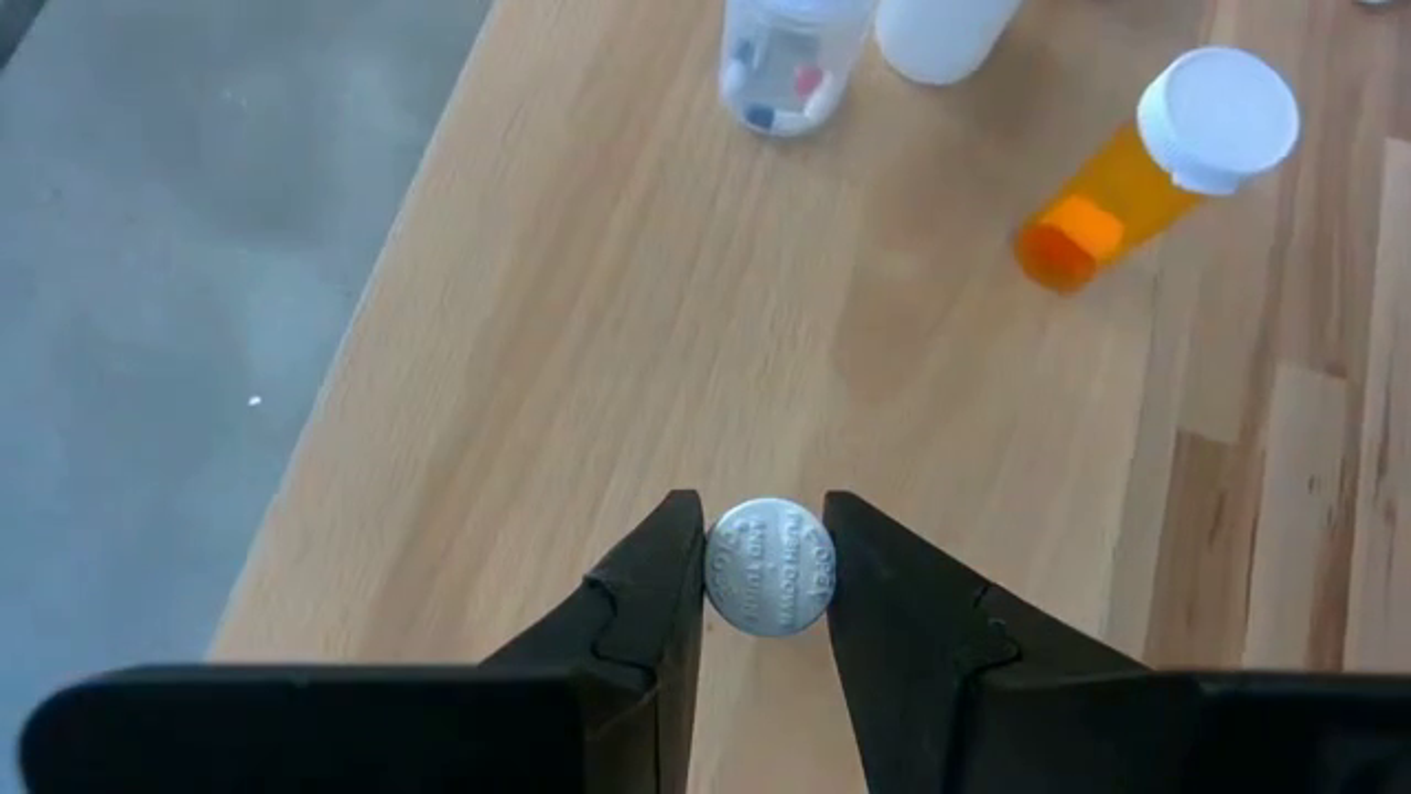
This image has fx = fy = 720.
breadth of the white cap located at x=1226, y=115: 2.7 cm
